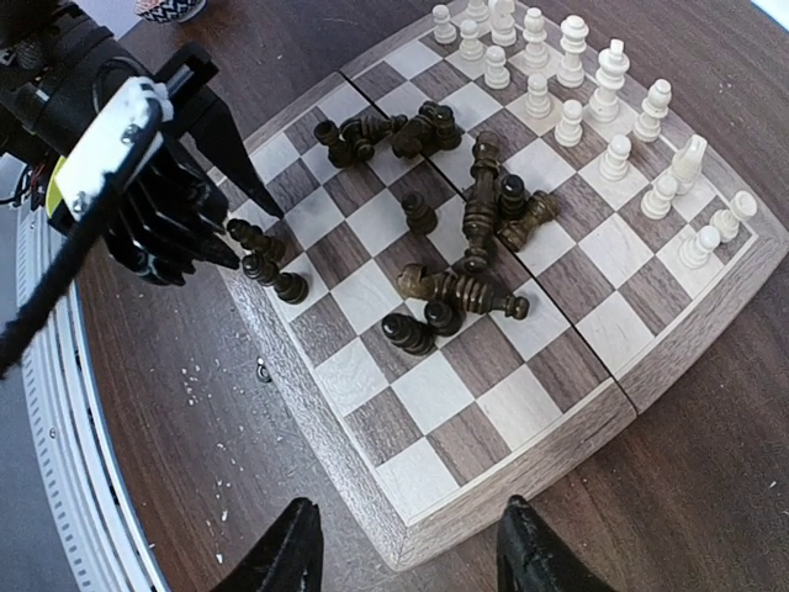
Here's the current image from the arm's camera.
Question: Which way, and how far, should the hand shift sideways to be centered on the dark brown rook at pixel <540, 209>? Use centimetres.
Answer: right: 6.5 centimetres

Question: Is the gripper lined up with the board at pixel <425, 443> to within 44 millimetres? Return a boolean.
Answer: false

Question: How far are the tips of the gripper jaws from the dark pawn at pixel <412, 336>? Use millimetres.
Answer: approx. 101 millimetres

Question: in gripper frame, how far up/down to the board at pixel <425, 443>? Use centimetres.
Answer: down: 5.5 centimetres

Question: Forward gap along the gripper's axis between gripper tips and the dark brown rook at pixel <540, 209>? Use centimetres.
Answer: approx. 13.0 centimetres

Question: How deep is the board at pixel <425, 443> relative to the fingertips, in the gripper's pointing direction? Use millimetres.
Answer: approx. 84 millimetres

